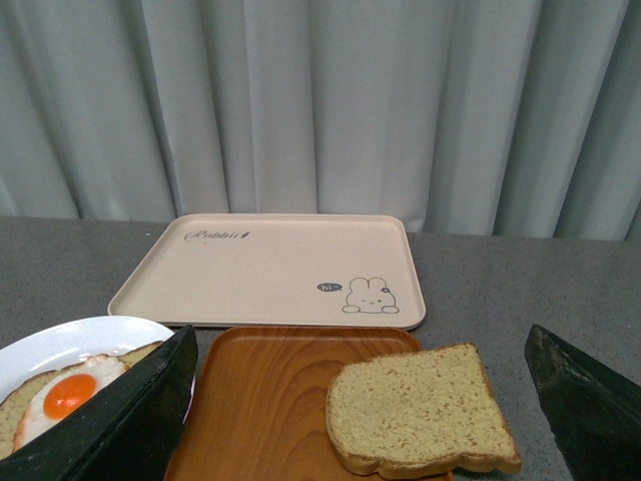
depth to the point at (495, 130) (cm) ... 55.5
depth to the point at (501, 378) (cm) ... 39.4
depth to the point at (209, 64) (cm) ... 56.1
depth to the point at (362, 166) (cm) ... 61.0
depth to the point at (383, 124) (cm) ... 57.0
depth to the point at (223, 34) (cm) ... 53.7
